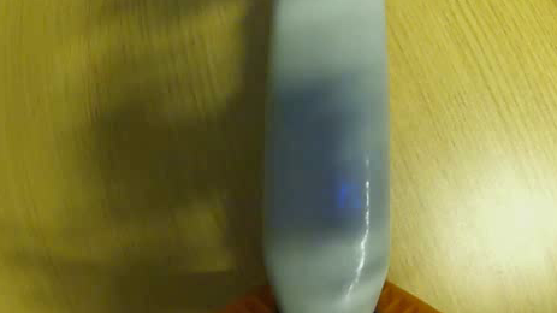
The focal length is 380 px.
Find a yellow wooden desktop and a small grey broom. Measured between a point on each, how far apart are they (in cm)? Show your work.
Yellow wooden desktop: pixel (130, 53), depth ≈ 16.3 cm
Small grey broom: pixel (327, 127), depth ≈ 10.1 cm
Gap in the image plane ≈ 9.7 cm
Depth gap = 16.3 − 10.1 = 6.2 cm
Distance = √(gap in the image plane² + depth gap²) = √(9.7² + 6.2²) = 11.5 cm
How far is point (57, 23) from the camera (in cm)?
16.7
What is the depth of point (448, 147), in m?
0.150
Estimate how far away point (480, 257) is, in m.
0.141
